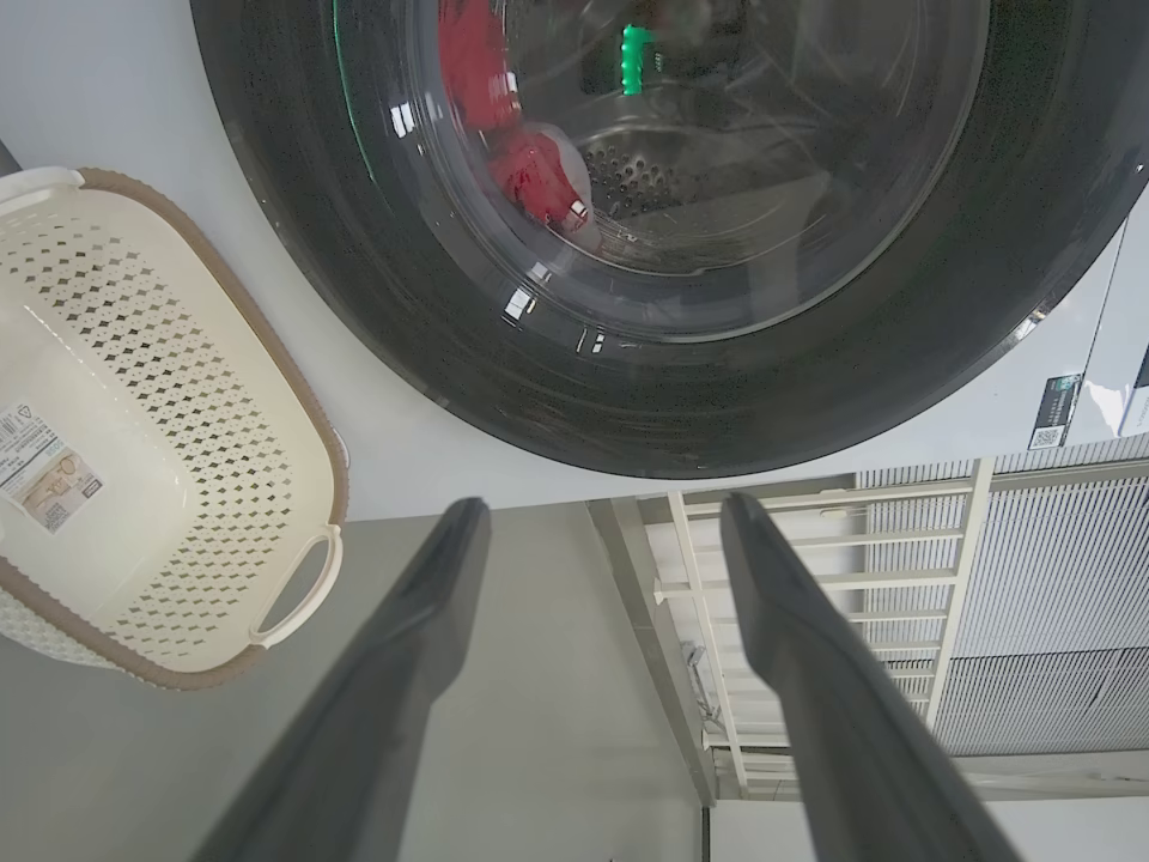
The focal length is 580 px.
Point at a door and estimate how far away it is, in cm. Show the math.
Position in the image: (915, 335)
Edges: (280, 240), (1107, 240)
Size in pixels = 1107 - 280 = 827 px
True size ≈ 47.8 cm
Depth = focal length × true size / size in pixels = 580 × 47.8 / 827 = 33.5 cm
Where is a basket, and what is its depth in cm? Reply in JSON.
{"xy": [198, 395], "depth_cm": 48.2}
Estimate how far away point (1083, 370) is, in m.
0.408
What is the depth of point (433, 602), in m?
0.080
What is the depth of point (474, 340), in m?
0.401
